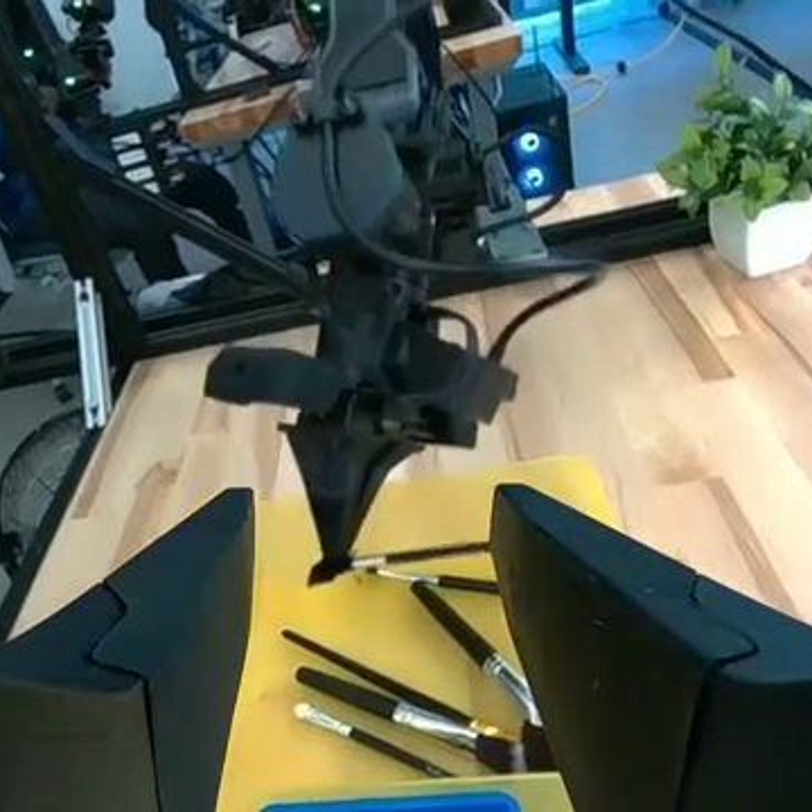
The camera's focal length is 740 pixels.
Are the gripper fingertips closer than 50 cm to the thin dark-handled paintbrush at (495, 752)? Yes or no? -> Yes.
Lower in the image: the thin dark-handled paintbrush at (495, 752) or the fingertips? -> The thin dark-handled paintbrush at (495, 752).
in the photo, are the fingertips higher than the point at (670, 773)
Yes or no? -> Yes.
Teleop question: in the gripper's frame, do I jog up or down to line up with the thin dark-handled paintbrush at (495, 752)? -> Down.
